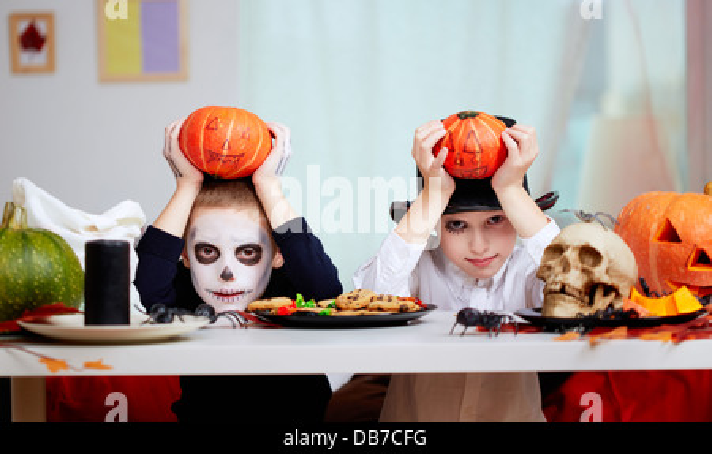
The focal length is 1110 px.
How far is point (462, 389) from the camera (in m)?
1.779
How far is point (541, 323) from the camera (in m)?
1.505
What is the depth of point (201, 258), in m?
1.927
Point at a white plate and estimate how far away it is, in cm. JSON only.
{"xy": [109, 331], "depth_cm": 134.7}
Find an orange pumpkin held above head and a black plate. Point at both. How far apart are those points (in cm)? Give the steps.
Orange pumpkin held above head: pixel (225, 141), depth ≈ 185.9 cm
Black plate: pixel (602, 321), depth ≈ 145.3 cm
Offset across the image ≈ 60.1 cm
Depth offset = 185.9 − 145.3 = 40.6 cm
Total distance = √(offset across the image² + depth offset²) = √(60.1² + 40.6²) = 72.5 cm
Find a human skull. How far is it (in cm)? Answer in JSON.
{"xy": [586, 271], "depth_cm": 152.8}
